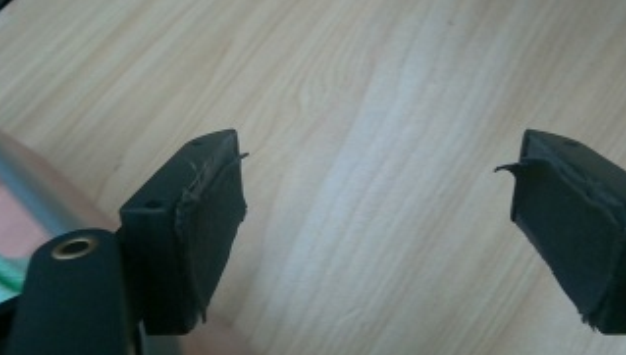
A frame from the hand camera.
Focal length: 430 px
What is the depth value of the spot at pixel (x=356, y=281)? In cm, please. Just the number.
18.5
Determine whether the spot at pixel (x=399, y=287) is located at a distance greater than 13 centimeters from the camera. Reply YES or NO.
YES.
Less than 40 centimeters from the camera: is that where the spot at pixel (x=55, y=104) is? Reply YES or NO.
YES.
